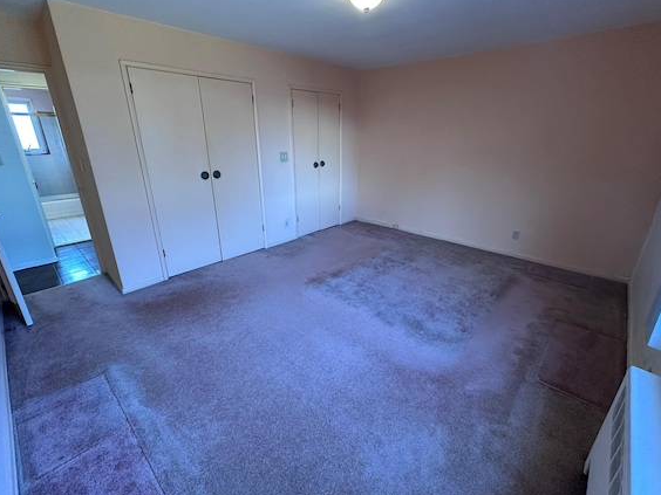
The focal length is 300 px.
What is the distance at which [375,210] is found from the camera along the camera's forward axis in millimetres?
4943

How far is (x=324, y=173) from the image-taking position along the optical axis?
449 cm

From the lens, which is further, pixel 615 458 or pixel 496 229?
pixel 496 229

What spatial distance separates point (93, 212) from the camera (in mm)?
3033

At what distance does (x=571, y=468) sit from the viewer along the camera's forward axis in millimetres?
1353

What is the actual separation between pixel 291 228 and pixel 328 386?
274 cm

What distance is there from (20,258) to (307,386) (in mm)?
3836

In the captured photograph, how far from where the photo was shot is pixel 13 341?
90.2 inches

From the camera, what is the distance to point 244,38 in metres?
2.94

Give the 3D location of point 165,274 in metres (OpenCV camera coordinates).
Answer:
(-1.70, 0.27, 3.18)

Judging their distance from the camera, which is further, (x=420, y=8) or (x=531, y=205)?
(x=531, y=205)

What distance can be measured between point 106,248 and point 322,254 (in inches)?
89.2

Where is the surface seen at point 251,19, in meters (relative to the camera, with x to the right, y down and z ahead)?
(-0.65, -1.90, 2.44)

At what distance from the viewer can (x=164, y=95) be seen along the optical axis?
2766 millimetres

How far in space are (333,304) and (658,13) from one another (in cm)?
342

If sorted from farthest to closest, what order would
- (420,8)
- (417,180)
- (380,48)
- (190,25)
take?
(417,180)
(380,48)
(190,25)
(420,8)

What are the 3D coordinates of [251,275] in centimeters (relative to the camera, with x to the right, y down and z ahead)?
(-84, 30, 326)

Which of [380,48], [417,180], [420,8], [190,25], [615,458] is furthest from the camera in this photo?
[417,180]

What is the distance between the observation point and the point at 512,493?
1.28 meters

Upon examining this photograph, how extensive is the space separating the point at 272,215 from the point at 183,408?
8.61ft

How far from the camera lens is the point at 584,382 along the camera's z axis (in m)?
1.79

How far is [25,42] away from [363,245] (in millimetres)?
3706

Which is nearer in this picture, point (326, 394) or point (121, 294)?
point (326, 394)
